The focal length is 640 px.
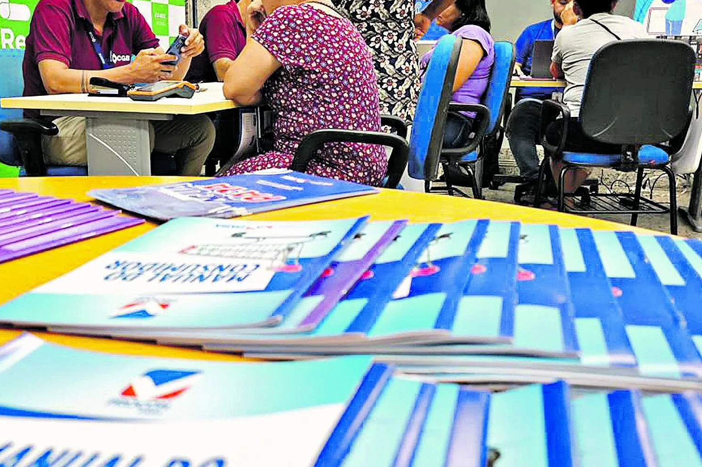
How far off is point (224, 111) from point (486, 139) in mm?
1938

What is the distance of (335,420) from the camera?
0.29m

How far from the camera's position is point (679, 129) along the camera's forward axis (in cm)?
305

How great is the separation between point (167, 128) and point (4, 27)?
1475 mm

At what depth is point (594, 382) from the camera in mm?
342

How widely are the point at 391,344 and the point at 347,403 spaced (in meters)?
0.08

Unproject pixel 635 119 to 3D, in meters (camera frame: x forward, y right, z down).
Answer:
(3.04, 1.31, -0.53)

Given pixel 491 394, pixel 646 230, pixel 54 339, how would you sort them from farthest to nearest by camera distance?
1. pixel 646 230
2. pixel 54 339
3. pixel 491 394

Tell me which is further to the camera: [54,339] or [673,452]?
[54,339]

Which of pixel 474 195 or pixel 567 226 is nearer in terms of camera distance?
pixel 567 226

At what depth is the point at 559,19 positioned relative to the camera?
4.75 metres

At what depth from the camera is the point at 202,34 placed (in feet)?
11.3

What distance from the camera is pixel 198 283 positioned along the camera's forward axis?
1.58 feet

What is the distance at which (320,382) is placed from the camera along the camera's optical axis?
33cm

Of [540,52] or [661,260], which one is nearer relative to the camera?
[661,260]

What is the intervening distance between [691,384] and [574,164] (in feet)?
10.5

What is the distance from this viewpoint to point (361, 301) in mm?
441

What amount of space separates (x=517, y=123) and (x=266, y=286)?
4.26 meters

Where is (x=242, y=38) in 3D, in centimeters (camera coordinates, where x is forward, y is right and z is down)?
(351, -60, -108)

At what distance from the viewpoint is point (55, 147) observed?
226 centimetres

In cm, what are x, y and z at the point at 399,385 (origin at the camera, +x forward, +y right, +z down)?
(33, 2, 8)

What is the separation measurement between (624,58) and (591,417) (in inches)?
116

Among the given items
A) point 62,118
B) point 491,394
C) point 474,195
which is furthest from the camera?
point 474,195
